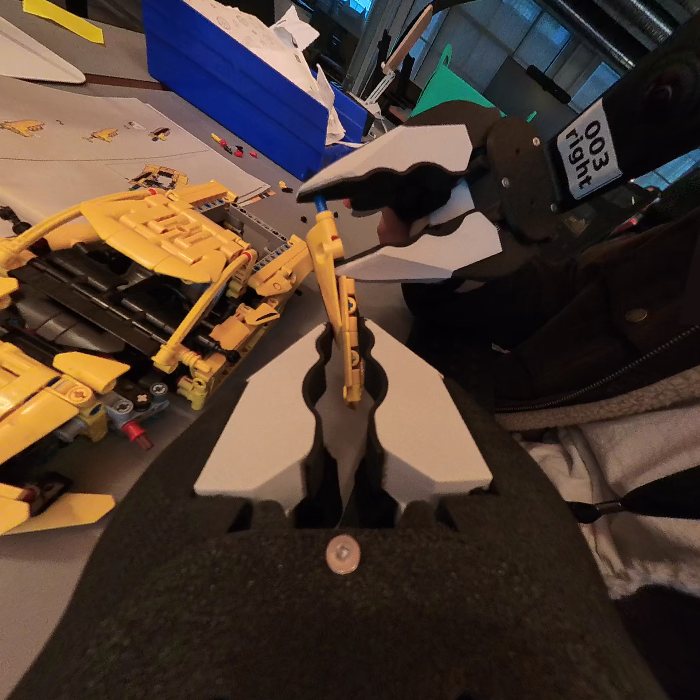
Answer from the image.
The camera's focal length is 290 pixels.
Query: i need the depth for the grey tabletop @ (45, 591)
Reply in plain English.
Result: From the viewpoint of this photo, the grey tabletop @ (45, 591) is 10.9 centimeters away.
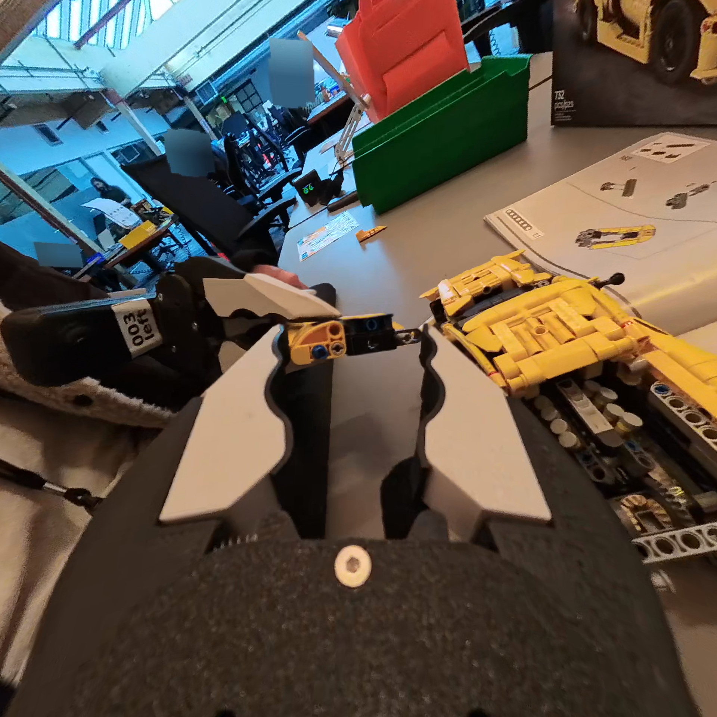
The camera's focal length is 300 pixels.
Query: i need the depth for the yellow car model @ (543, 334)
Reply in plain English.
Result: From the viewpoint of this photo, the yellow car model @ (543, 334) is 16.0 centimeters away.
